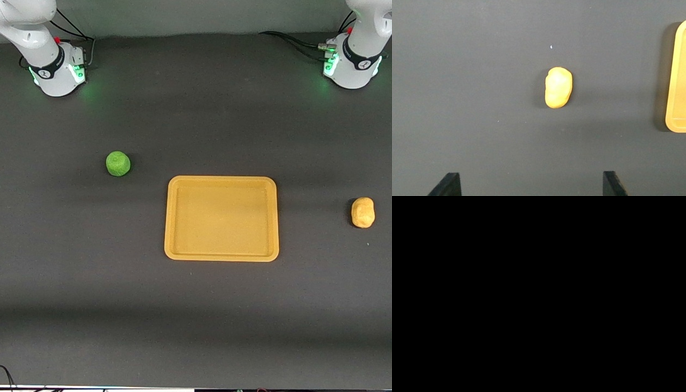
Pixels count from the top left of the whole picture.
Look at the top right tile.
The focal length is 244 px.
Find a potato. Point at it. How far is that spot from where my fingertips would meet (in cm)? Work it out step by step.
Where the fingertips would meet: at (532, 187), depth ~ 16.4 cm
Potato: at (558, 87), depth ~ 52.3 cm
Ahead = object depth - fingertip depth = 52.3 - 16.4 = 35.9 cm
Right of the fingertips ~ 3.2 cm
Down from the fingertips ~ -7.9 cm
Distance = sqrt(ahead**2 + right**2 + down**2) = sqrt(35.9**2 + 3.2**2 + (-7.9)**2) = 36.9 cm
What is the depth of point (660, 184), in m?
0.644
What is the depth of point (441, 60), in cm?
56.3
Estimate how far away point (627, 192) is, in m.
0.649
